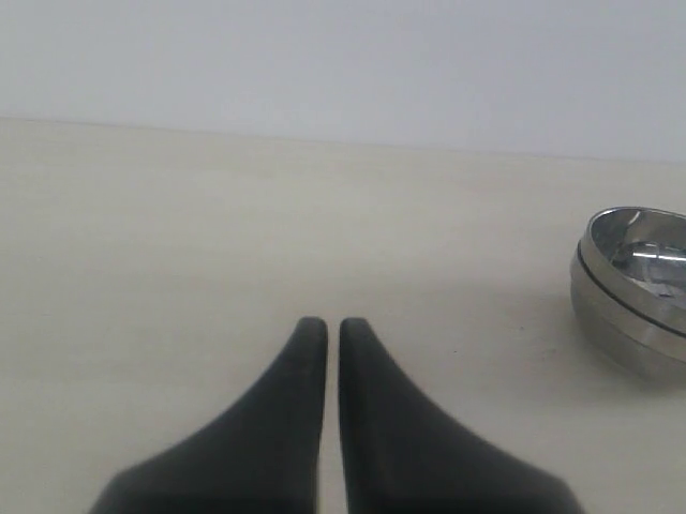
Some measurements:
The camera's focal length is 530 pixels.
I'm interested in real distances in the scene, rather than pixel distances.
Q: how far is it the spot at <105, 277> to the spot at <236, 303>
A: The spot at <236, 303> lies at a distance from the spot at <105, 277> of about 10.8 centimetres.
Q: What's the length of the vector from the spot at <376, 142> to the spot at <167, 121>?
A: A straight line from the spot at <376, 142> to the spot at <167, 121> would be 27.0 centimetres long.
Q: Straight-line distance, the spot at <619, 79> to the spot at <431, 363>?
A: Between the spot at <619, 79> and the spot at <431, 363>, the distance is 47.5 centimetres.
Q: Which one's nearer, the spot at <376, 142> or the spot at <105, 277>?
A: Between the spot at <376, 142> and the spot at <105, 277>, the one more in the foreground is the spot at <105, 277>.
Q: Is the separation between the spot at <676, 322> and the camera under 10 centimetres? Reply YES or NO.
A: NO
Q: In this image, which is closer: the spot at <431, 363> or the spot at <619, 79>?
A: Of the spot at <431, 363> and the spot at <619, 79>, the shallower in depth is the spot at <431, 363>.
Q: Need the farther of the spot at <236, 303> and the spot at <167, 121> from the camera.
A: Of the two, the spot at <236, 303> and the spot at <167, 121>, the farther is the spot at <167, 121>.
